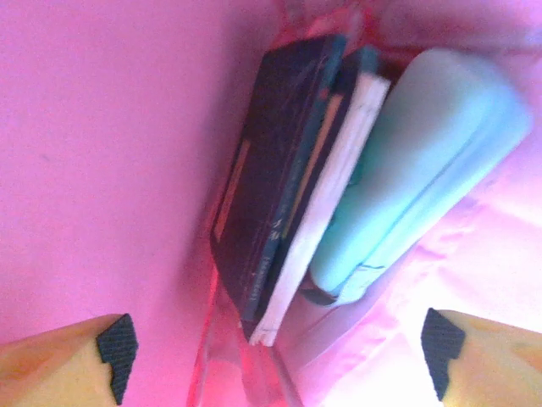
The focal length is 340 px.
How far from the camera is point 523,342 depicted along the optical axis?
0.07 meters

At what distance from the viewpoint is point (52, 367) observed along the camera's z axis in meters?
0.06

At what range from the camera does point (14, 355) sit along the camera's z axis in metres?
0.07

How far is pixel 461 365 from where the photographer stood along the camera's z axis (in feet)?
0.25

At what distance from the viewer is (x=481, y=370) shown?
68 millimetres

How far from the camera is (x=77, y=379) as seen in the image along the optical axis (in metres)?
0.07

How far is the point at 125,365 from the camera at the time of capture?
0.294 feet

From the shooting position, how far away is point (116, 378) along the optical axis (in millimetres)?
85

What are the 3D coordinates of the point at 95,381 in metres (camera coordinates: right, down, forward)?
(-0.040, 0.039, 0.075)

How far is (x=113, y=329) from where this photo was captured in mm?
82
